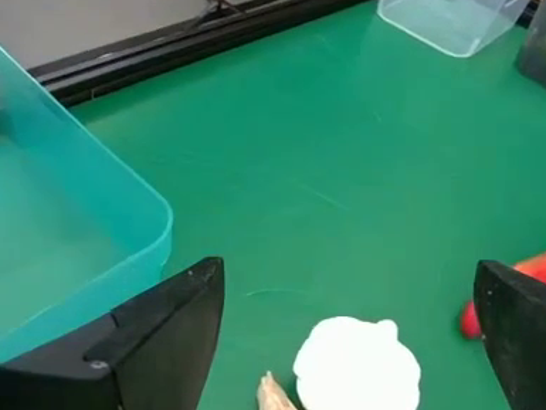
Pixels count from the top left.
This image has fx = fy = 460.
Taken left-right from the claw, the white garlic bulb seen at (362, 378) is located 18 mm right.
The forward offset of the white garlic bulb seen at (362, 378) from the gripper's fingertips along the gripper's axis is 62 mm.
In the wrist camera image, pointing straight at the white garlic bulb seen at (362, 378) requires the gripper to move down.
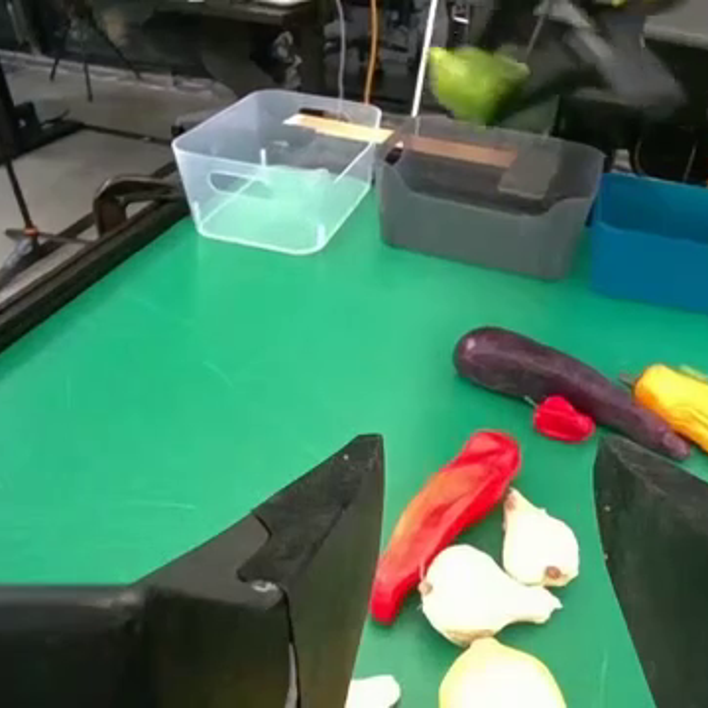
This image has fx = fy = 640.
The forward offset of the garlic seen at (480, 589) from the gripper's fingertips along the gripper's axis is 137 mm.
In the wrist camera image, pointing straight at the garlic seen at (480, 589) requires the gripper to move down.
